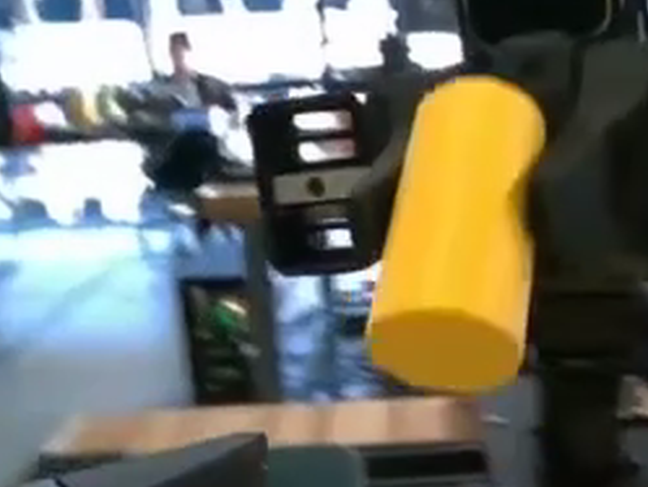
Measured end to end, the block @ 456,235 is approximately 6.7 cm.
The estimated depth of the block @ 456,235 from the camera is 15.6 cm.
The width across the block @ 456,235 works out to 2.7 cm.
